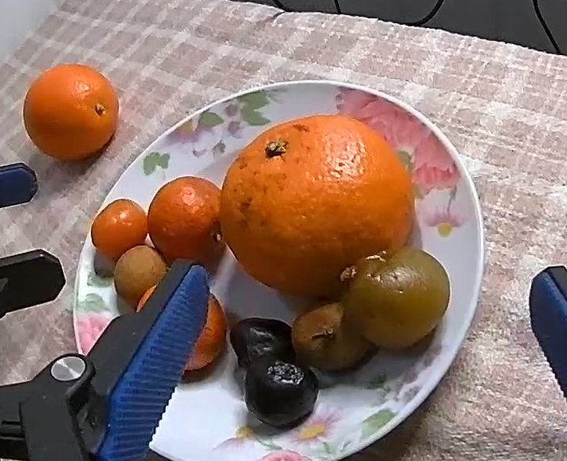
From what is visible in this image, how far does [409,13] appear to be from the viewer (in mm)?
415

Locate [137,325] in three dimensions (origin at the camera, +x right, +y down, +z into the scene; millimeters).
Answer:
(-30, 20, 96)

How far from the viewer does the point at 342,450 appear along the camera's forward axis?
13.8 centimetres

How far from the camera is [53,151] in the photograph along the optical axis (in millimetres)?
288

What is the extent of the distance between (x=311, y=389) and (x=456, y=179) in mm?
91

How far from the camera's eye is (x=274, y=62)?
11.48 inches

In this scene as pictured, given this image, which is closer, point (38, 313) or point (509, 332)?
point (509, 332)

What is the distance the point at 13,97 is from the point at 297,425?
0.400 metres

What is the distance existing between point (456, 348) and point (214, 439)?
0.087 m

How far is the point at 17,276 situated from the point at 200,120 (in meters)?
0.122

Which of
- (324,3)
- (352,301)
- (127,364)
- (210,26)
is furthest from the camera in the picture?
(324,3)

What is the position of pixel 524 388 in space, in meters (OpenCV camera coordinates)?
(0.081, 0.059, 0.152)

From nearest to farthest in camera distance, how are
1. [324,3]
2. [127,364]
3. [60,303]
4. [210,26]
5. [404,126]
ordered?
[127,364]
[404,126]
[60,303]
[210,26]
[324,3]

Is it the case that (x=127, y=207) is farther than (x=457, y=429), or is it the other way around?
(x=127, y=207)

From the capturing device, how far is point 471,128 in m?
0.217

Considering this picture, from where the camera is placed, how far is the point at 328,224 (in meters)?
0.154

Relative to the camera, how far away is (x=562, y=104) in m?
0.204

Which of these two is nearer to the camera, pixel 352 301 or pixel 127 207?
pixel 352 301

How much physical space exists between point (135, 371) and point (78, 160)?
26.1 centimetres

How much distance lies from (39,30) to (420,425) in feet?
1.685

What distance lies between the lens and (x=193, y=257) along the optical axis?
0.682ft

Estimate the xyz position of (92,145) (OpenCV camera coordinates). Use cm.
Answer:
(-12.1, -4.8, 28.9)

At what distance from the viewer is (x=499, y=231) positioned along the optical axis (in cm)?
18.6
